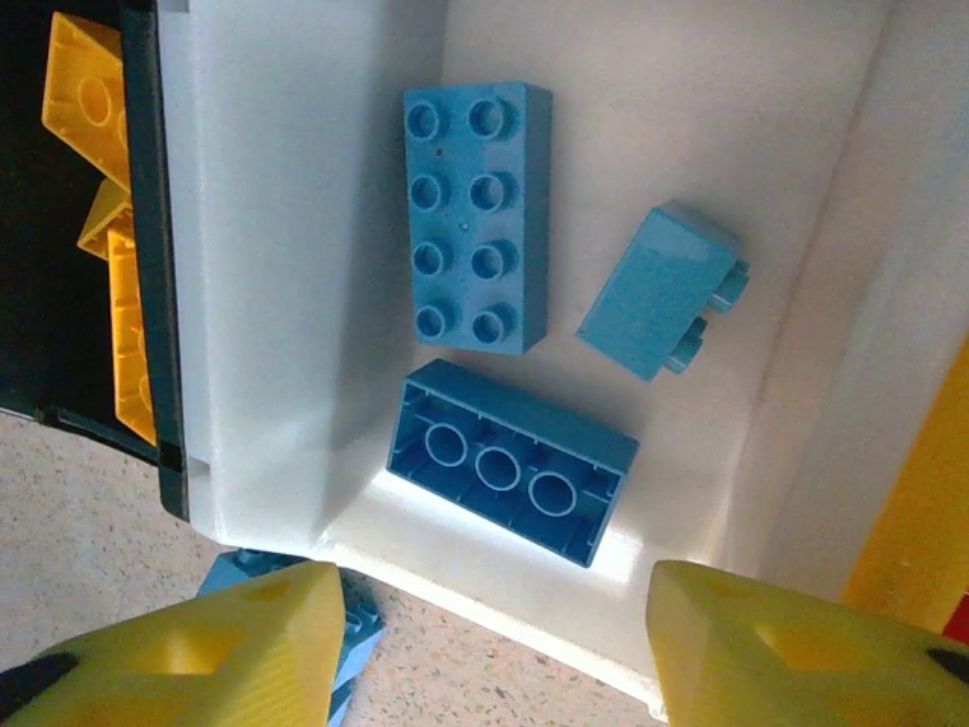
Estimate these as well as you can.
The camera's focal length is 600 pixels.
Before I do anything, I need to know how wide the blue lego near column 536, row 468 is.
3.5 centimeters

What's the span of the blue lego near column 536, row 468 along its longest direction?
6.1 centimeters

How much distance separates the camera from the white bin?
12.9 centimeters

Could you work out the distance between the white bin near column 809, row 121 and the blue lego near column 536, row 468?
10.1 centimeters

